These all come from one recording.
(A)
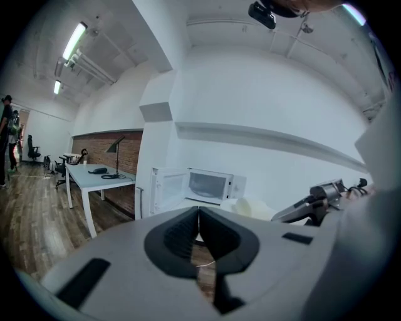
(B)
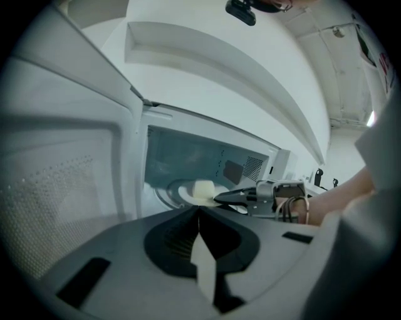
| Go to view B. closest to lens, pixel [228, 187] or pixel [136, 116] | Pixel [136, 116]. |
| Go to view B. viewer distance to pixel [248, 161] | 28.2 cm. |
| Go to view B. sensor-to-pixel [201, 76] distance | 40.7 cm. |
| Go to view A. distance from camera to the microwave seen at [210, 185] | 70.4 cm. |
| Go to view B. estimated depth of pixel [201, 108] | 45.3 cm. |
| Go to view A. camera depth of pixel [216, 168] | 101.5 cm. |
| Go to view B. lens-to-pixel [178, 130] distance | 13.4 cm. |
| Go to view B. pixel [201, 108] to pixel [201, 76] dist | 18.6 cm. |
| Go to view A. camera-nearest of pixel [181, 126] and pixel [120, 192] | Pixel [181, 126]. |
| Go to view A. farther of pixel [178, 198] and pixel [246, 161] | Pixel [246, 161]. |
